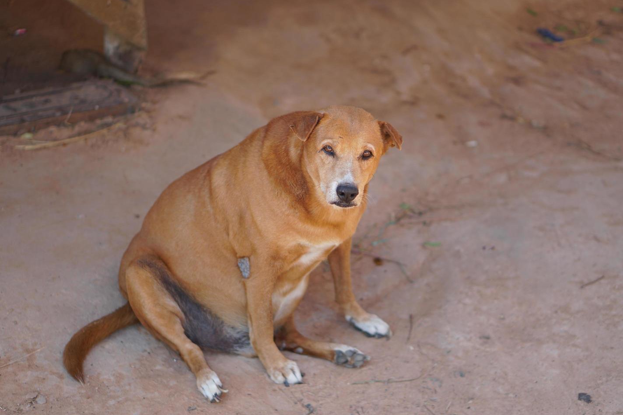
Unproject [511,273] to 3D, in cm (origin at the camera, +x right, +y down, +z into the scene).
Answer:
(153, 50, 453)

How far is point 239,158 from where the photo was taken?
3.69 meters

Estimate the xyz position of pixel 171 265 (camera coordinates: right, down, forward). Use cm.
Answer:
(-89, 37, 376)

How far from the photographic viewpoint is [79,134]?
5.29 meters

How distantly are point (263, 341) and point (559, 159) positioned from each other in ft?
12.8

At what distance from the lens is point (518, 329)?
4.03m

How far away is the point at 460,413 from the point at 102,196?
320cm

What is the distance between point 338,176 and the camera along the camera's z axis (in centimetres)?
323

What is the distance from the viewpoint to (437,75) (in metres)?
7.46

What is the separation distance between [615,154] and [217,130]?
405cm

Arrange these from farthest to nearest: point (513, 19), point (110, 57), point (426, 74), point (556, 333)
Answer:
point (513, 19) > point (426, 74) > point (110, 57) > point (556, 333)

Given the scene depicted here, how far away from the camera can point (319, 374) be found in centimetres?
371

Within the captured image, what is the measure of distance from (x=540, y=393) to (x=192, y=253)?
226cm

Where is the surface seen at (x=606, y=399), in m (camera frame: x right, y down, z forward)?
(1.65, 1.07, 3.31)

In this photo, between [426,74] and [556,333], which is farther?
[426,74]

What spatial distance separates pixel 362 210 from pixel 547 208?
85.2 inches

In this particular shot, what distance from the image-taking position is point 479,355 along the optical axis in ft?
12.6

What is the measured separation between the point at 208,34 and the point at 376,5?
2.52m

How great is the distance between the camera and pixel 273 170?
11.6ft

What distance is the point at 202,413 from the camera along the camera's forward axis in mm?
3179

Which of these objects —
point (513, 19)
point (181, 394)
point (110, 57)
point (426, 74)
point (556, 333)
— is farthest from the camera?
point (513, 19)

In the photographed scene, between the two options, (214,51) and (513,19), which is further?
(513,19)
